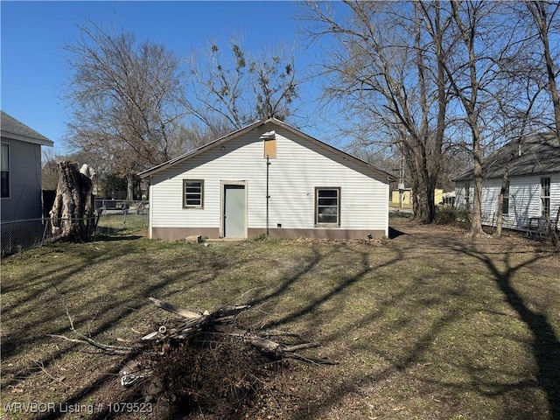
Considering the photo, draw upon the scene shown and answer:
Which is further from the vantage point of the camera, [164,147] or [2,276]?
[164,147]

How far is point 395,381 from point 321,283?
4189 millimetres

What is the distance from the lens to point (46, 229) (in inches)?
448

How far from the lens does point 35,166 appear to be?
1302 cm

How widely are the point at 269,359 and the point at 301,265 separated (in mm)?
6117

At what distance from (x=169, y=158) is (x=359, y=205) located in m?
20.0

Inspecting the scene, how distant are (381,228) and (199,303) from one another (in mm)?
10146

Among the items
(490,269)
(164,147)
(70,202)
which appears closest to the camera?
(490,269)

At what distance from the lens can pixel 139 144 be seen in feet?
94.9

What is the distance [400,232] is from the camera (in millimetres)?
18766

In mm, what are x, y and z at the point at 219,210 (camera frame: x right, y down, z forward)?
(-2426, 17, 14898)

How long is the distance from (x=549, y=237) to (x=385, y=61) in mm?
11947

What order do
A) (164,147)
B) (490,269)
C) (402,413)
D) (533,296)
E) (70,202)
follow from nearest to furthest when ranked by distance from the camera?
(402,413)
(533,296)
(490,269)
(70,202)
(164,147)

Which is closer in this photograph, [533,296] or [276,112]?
[533,296]

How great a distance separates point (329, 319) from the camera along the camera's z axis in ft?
19.6

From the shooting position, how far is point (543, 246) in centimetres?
1316

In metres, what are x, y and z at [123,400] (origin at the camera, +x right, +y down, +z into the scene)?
(-1.49, 1.82, 3.56)

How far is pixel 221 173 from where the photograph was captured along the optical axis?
14852 mm

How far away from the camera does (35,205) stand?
13070mm

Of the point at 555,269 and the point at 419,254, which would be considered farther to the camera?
the point at 419,254

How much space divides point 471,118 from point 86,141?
27355 millimetres

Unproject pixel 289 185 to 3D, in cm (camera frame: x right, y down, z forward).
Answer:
(37, -96, 1495)

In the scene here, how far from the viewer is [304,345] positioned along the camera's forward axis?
4.70 m
